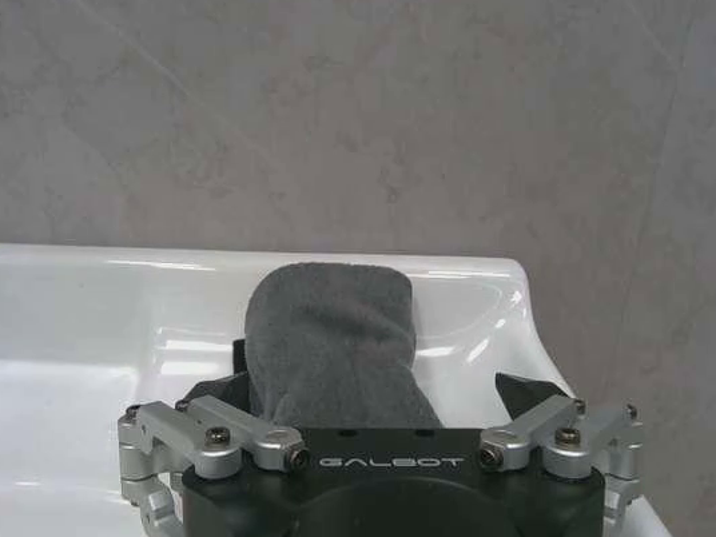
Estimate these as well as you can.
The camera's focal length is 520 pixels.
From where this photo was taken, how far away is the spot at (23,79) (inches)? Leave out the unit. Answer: 10.3
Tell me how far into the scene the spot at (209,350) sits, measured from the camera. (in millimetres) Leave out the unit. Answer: 282
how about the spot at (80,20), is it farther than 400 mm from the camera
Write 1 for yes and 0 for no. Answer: 0
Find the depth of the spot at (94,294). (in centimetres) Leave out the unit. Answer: 28.8
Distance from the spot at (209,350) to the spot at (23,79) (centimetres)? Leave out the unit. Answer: 17.1
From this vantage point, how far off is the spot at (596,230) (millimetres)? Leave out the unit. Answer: 309
